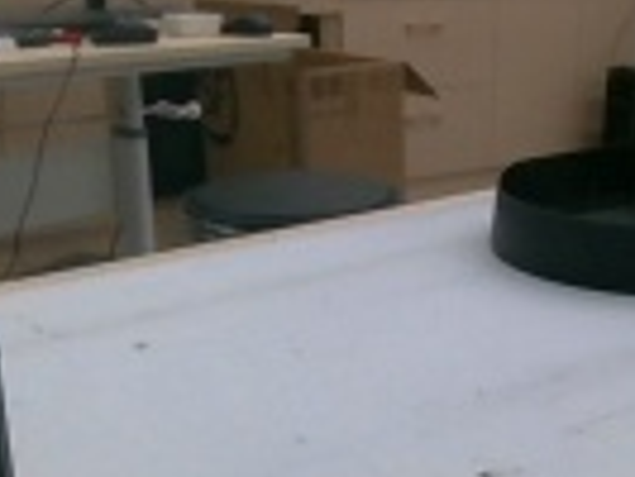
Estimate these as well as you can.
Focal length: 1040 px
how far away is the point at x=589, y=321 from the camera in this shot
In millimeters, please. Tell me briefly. From the lens, the point at x=589, y=321 is about 398 mm away.
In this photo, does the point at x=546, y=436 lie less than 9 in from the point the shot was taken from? no
